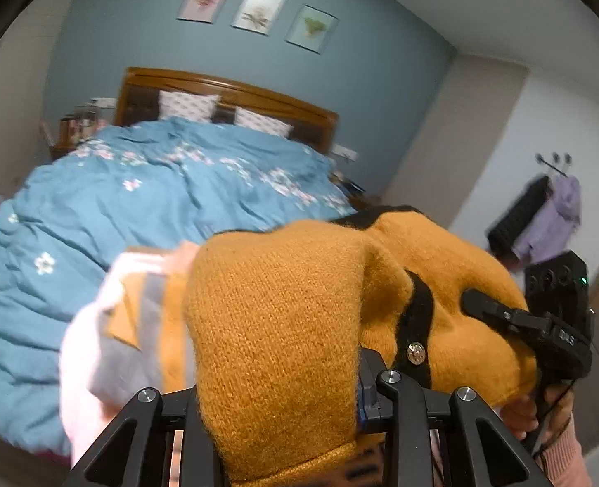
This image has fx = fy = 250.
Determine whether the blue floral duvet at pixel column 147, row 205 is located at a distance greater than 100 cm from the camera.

no

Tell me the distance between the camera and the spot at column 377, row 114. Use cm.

210.2

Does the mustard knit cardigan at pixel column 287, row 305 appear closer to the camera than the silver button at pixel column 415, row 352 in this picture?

yes

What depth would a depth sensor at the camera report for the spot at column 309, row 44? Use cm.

160.4

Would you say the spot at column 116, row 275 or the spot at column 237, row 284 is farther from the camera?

spot at column 116, row 275

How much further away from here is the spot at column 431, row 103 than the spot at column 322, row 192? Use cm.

63.7

